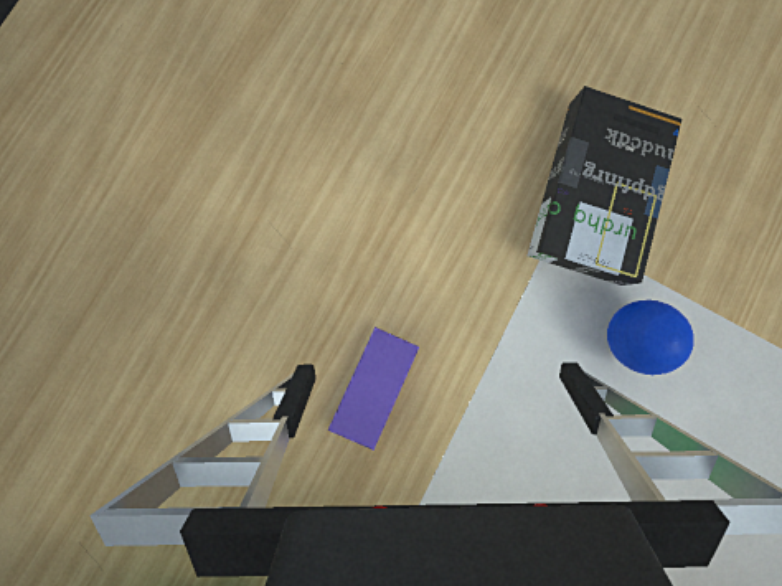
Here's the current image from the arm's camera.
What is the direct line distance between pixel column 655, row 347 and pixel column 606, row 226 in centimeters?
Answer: approx. 6.0 cm
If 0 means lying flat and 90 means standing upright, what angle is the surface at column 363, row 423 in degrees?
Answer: approx. 0 degrees
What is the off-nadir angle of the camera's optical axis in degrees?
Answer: approx. 3 degrees
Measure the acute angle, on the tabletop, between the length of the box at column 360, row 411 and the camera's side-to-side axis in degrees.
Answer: approx. 66 degrees
